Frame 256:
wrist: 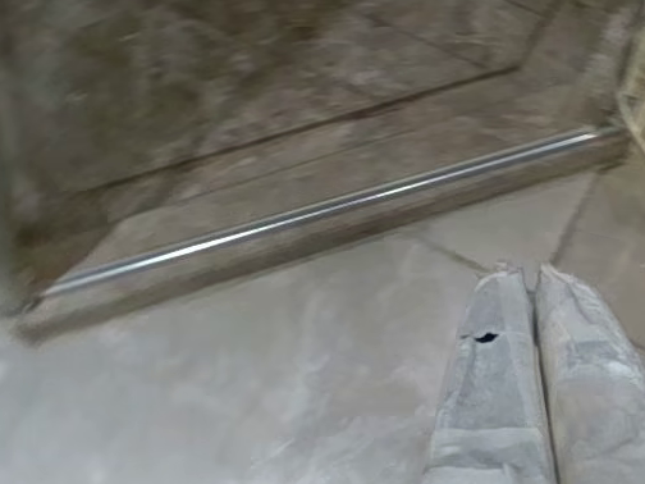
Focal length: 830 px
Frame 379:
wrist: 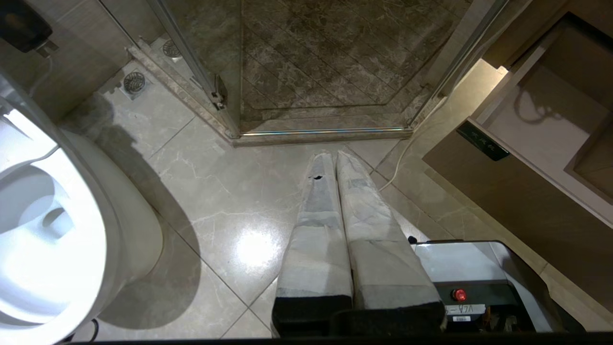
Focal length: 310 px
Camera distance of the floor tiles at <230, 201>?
I'd say 101.8cm.
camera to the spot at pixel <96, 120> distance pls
The camera is 110.8cm from the spot at pixel <96, 120>.
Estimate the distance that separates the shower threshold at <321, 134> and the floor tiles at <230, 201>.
About 37.4cm, straight-line.
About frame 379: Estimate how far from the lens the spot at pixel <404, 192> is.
It's about 101.6cm away.
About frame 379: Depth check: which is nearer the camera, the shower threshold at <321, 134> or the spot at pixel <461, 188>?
It looks like the spot at pixel <461, 188> is nearer.
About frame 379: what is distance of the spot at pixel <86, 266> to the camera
I'd say 59.4cm.
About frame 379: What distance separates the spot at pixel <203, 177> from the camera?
Somewhere near 104.1cm.
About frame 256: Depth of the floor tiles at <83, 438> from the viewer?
It's roughly 79.9cm from the lens.
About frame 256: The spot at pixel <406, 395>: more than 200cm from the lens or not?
No.
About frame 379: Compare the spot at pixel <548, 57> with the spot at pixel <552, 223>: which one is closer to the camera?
The spot at pixel <552, 223> is closer.
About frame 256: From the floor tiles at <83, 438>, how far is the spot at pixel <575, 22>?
Around 62.8cm, point to point.
